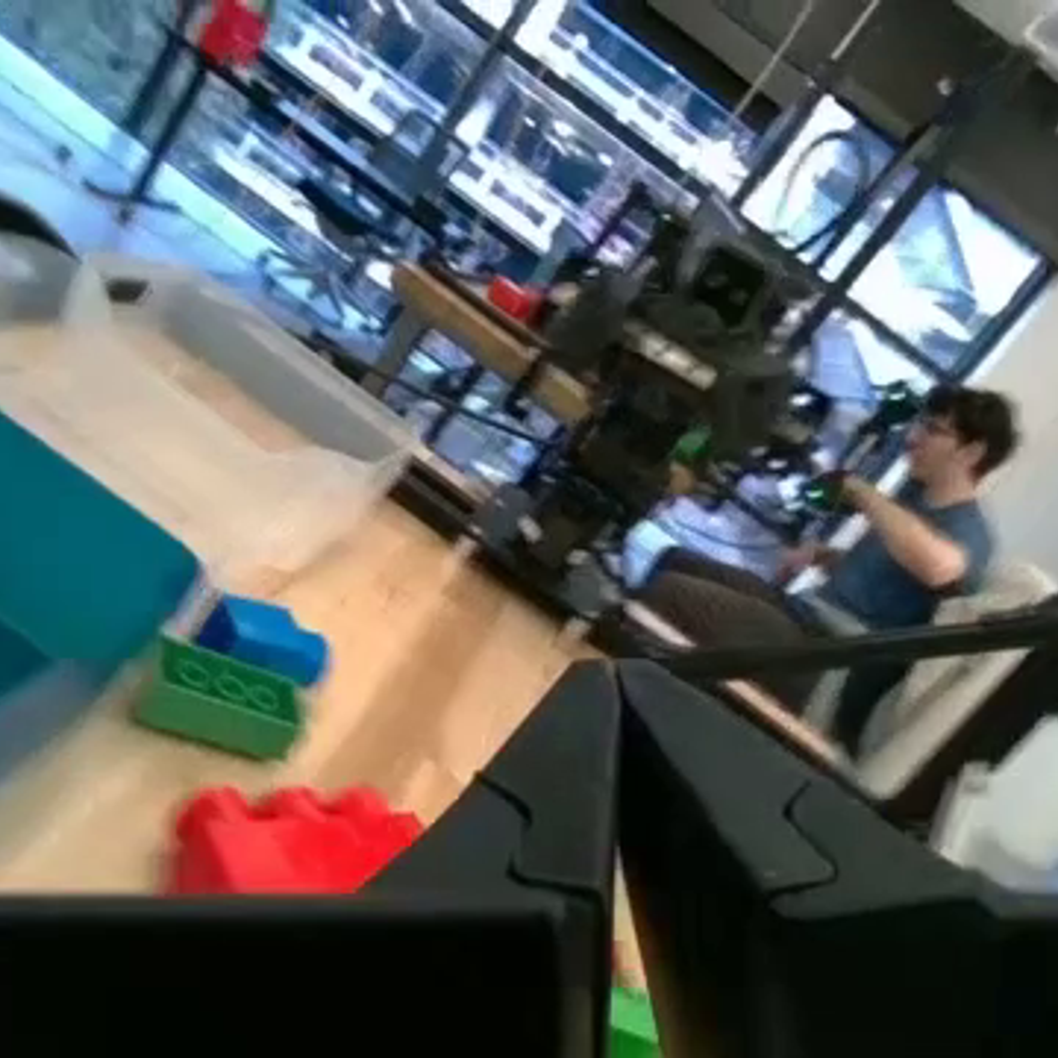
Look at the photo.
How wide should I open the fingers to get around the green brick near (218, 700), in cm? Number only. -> 3.4
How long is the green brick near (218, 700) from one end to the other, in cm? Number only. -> 6.2
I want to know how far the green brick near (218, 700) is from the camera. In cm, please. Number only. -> 36.8
